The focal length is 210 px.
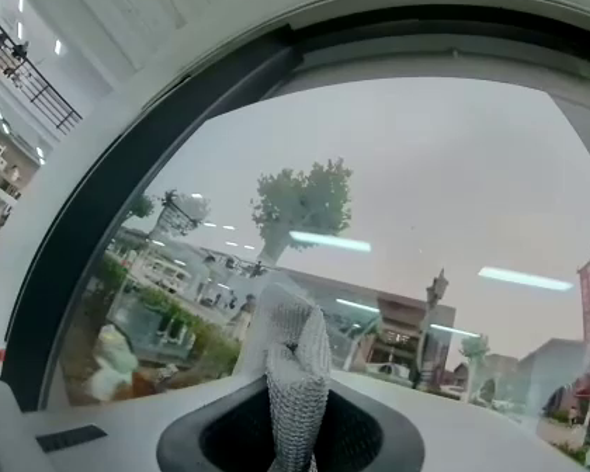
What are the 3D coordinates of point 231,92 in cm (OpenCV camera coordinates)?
(-23.8, -54.0, 70.9)

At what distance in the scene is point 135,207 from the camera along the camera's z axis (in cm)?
49.4

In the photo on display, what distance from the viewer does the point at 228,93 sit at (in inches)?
27.51

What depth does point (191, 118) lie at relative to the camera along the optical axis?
23.81 inches

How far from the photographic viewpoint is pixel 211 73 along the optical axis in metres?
0.63

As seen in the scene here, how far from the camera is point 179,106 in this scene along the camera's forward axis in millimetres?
564

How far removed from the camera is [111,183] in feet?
1.46

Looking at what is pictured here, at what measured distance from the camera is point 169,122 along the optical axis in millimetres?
548

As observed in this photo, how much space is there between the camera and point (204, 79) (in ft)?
2.02

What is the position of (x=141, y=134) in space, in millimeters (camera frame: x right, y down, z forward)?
(-417, -286, 488)

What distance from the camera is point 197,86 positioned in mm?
600
